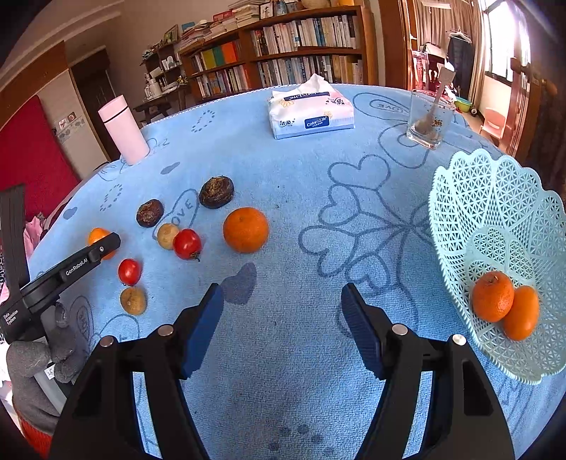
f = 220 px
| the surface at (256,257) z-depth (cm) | 18.6 |
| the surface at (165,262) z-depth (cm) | 19.9 |
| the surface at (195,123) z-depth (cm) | 41.5 |
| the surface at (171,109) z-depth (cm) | 247.3 |
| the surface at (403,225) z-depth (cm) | 17.6 |
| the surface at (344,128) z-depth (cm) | 29.7 |
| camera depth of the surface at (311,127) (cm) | 29.2 |
